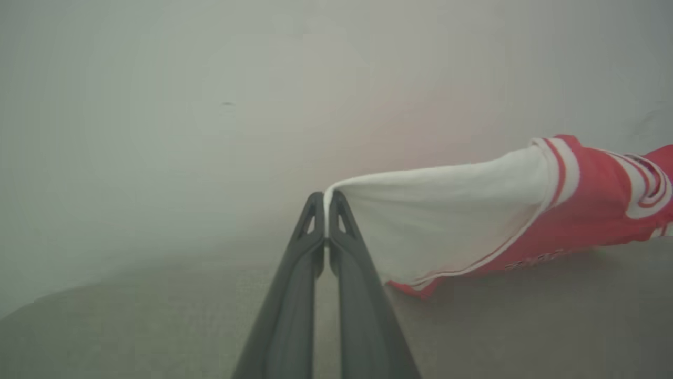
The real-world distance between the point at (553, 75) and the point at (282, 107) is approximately forty-three centimetres.
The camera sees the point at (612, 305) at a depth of twenty-six centimetres.
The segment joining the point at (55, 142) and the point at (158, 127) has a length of sixteen centimetres.
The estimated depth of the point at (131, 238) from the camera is forty-three centimetres.
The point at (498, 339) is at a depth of twenty-three centimetres.
